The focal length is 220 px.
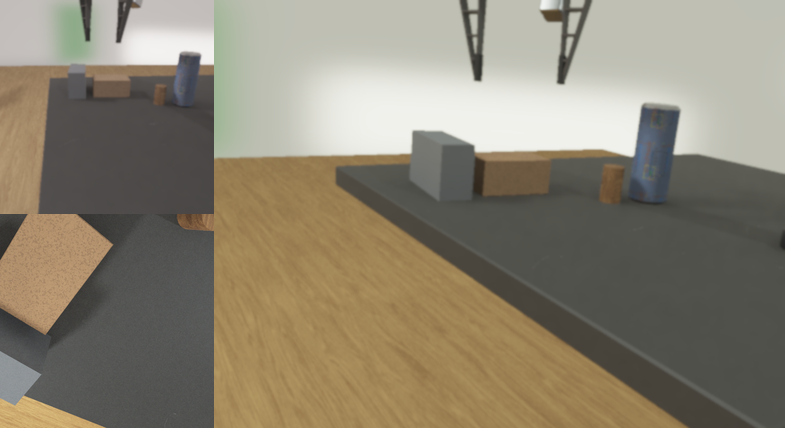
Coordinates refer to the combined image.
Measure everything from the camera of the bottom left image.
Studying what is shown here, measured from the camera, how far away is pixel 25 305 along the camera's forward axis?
18.8 cm

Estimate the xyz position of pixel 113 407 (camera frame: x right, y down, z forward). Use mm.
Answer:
(9, 121, 310)

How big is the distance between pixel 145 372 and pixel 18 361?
0.550 feet

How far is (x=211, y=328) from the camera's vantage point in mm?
274

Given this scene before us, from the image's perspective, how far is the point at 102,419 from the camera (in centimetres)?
31.7

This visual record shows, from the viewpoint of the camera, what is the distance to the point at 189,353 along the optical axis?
11.24 inches

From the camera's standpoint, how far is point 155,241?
22.5 centimetres

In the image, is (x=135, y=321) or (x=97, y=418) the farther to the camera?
(x=97, y=418)

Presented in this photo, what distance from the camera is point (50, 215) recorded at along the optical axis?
0.162 metres

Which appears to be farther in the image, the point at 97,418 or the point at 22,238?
the point at 97,418

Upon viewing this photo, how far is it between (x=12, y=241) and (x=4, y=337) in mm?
84

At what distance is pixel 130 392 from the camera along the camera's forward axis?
30.2cm

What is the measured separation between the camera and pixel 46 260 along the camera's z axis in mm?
175

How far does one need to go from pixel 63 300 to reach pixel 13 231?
0.284 ft

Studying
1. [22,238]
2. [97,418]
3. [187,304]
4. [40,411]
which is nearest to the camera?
[22,238]

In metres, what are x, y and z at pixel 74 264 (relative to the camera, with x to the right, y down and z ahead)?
(-0.026, -0.046, 0.178)

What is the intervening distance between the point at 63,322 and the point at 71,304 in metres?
0.024
